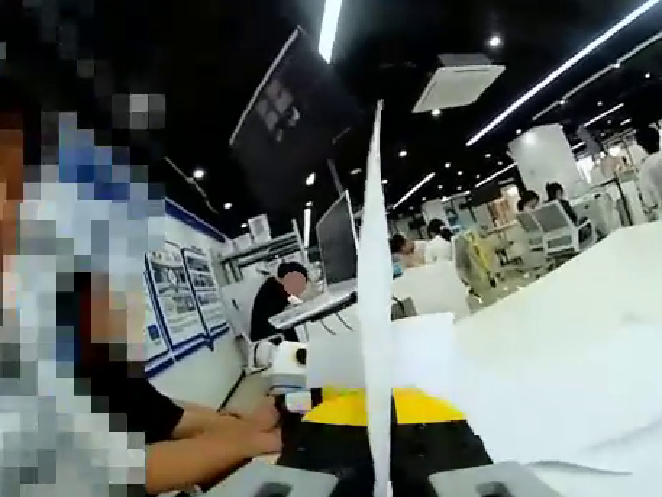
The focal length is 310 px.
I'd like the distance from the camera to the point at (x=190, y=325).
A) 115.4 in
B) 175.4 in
A
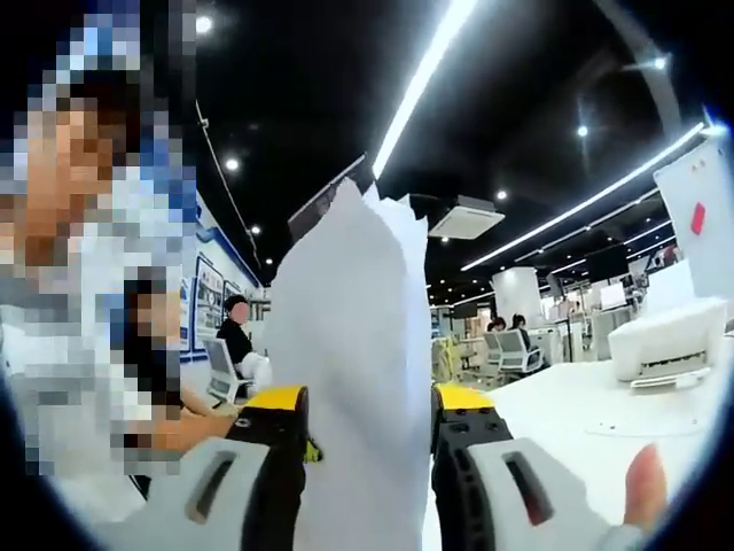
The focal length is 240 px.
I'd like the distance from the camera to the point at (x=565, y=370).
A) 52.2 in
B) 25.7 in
B
